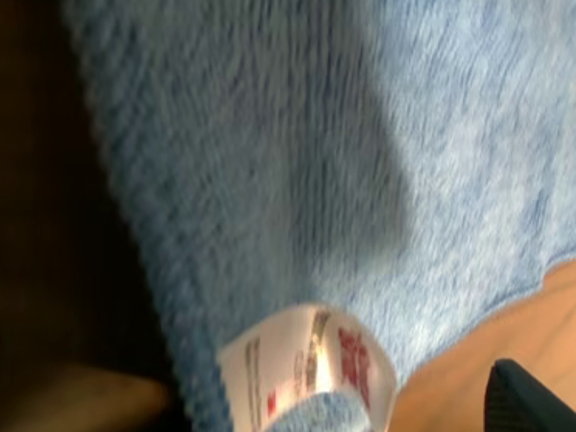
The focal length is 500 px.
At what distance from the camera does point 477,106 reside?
0.390 feet

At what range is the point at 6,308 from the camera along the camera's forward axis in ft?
0.222

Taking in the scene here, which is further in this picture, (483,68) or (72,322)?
(483,68)

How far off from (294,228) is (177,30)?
39 mm

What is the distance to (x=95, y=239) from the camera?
0.236 feet

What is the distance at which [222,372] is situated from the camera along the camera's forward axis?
0.281ft

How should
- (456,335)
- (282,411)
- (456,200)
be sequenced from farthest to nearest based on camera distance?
(456,335), (456,200), (282,411)

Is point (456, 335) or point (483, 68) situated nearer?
point (483, 68)

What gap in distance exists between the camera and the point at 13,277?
2.64 inches

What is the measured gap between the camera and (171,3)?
0.218 feet

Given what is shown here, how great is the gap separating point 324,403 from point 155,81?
3.14 inches

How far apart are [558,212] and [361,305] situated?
103 mm

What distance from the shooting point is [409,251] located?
0.118m

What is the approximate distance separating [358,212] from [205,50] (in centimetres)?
4.6

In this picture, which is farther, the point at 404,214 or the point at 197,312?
the point at 404,214

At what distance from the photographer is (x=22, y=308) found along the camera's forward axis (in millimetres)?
69

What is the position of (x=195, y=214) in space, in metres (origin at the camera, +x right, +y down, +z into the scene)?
(-0.013, 0.000, 0.078)

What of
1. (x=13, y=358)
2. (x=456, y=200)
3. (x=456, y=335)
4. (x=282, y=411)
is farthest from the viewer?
(x=456, y=335)

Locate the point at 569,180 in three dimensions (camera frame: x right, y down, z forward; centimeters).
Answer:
(10.3, -1.3, 17.1)

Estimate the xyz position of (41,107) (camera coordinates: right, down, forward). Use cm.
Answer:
(-2.8, -1.3, 6.3)

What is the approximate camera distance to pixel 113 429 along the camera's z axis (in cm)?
8.4

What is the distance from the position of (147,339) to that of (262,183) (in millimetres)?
30

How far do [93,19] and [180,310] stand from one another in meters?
0.042
